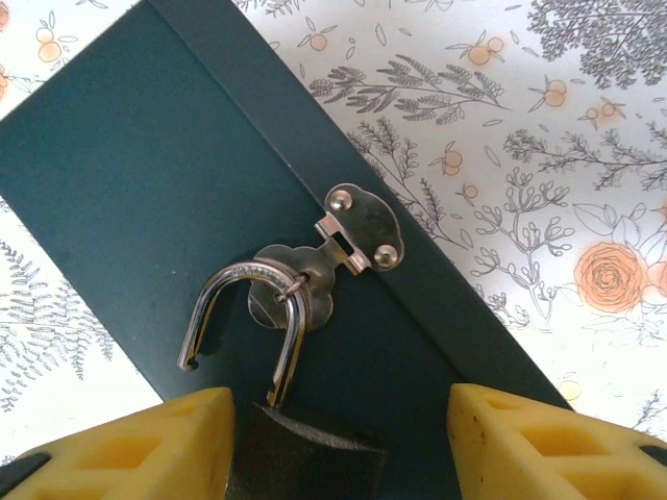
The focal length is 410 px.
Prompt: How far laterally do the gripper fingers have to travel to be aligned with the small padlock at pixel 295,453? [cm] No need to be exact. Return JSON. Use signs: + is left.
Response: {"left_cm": 1}

